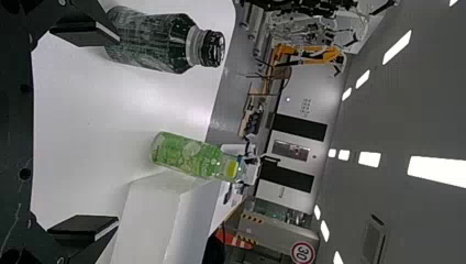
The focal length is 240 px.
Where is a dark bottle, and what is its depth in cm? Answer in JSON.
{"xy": [164, 45], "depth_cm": 23.8}
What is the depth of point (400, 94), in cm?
423.1
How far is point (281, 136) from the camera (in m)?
9.04
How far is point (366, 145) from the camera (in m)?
5.31
